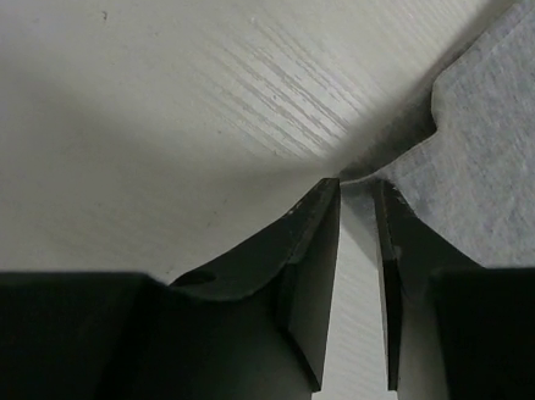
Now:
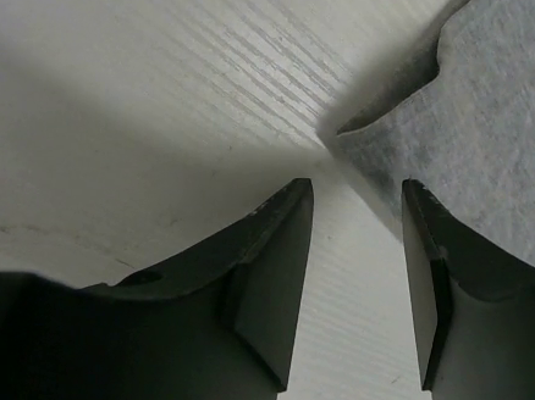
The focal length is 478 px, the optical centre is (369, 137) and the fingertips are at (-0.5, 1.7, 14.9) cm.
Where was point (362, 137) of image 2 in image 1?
[361, 187]
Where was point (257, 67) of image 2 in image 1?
[251, 124]
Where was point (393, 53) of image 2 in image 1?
[385, 107]
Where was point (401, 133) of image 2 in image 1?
[400, 185]
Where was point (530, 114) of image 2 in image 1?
[526, 162]
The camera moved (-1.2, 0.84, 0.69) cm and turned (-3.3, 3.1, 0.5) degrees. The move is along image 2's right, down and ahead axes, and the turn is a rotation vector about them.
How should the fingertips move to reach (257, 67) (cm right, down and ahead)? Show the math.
Same point in image 1: (251, 124)
Lens distortion: small
With the camera's turn undone = (251, 124) rotated by (3.3, -3.1, -0.5) degrees = (222, 97)
Disparity in x = 222 - 257 = -35 px
Pixels from centre = 222 - 369 = -147 px
Depth = (focal length * move right - pixels from centre * move ahead) / disparity = (478 * (-1.2) - (-147) * 0.69) / (-35) = (-573.6 - (-101.43)) / (-35) = -472.17 / (-35) = 13.5 cm
Right of the camera = (x - centre x) * depth / focal length = (257 - 369) * 13.5 / 478 = -3.2 cm
Down from the camera = (y - centre y) * depth / focal length = (67 - 137) * 13.5 / 478 = -2.0 cm
From the fingertips = (right, down, depth) - fingertips = (-3.2, -2.0, 13.5) - (-0.5, 1.7, 14.9) = (-2.7, -3.7, -1.4) cm
Would the fingertips close on that exact spot? no
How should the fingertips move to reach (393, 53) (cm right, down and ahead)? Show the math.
Same point in image 1: (385, 107)
Lens distortion: small
With the camera's turn undone = (385, 107) rotated by (3.3, -3.1, -0.5) degrees = (359, 79)
Disparity in x = 359 - 393 = -34 px
Pixels from centre = 359 - 369 = -10 px
Depth = (focal length * move right - pixels from centre * move ahead) / disparity = (478 * (-1.2) - (-10) * 0.69) / (-34) = (-573.6 - (-6.9)) / (-34) = -566.7 / (-34) = 16.7 cm
Right of the camera = (x - centre x) * depth / focal length = (393 - 369) * 16.7 / 478 = 0.8 cm
Down from the camera = (y - centre y) * depth / focal length = (53 - 137) * 16.7 / 478 = -2.9 cm
From the fingertips = (right, down, depth) - fingertips = (0.8, -2.9, 16.7) - (-0.5, 1.7, 14.9) = (1.3, -4.6, 1.8) cm
Would the fingertips close on that exact spot? no
